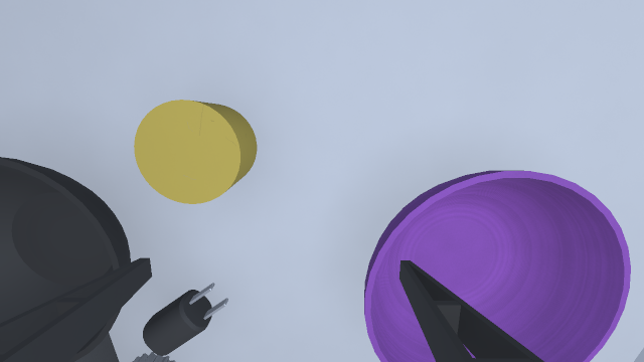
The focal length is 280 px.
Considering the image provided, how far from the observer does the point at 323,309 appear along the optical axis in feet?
0.608

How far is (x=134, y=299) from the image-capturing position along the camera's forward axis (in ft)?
0.591

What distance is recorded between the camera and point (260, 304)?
18.3 cm

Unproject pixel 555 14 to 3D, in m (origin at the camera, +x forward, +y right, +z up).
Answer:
(0.150, 0.124, 0.088)

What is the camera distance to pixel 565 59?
0.155m

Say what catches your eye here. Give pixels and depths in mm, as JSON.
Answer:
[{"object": "charger", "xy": [180, 321], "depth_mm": 156}, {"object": "bowl", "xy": [504, 264], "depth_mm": 176}, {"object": "cylinder", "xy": [193, 150], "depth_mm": 124}]

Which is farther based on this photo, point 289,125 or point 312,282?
point 312,282

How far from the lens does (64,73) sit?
0.150 m

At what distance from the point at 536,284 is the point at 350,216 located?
0.382 feet

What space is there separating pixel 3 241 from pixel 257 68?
177 millimetres

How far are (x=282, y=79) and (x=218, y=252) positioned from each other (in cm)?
11.0

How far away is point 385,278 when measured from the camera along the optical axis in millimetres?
165

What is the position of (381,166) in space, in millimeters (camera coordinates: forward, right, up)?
(165, 35, 9)

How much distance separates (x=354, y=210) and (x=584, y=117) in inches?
5.59

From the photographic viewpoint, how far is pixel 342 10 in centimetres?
14.7

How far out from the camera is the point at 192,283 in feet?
0.586

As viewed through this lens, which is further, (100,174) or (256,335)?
(256,335)

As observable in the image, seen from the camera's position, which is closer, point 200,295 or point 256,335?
point 200,295
